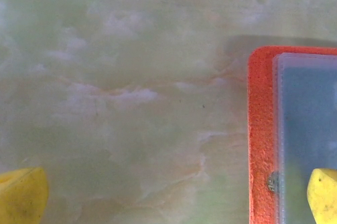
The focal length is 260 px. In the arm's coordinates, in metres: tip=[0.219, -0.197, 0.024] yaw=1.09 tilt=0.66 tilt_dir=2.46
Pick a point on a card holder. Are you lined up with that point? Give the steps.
Card holder: at (261, 143)
Spot straight below the gripper: (172, 160)
Offset right in the picture ≈ 0.037 m
Offset up in the picture ≈ 0.008 m
Picture right, in the arm's axes = (cos(yaw), sin(yaw)) = (cos(1.09), sin(1.09)) = (0.462, 0.887)
Picture up, in the arm's axes = (-sin(yaw), cos(yaw)) = (-0.887, 0.462)
Move = offset right · picture right + offset up · picture up = 0.037 · (0.462, 0.887) + 0.008 · (-0.887, 0.462) = (0.010, 0.037) m
New position = tip + move = (0.219, -0.197) + (0.010, 0.037) = (0.229, -0.160) m
Distance to move = √(0.010² + 0.037²) = 0.038 m
Lined up (within 0.02 m)? 0.038 ≥ 0.02, so no
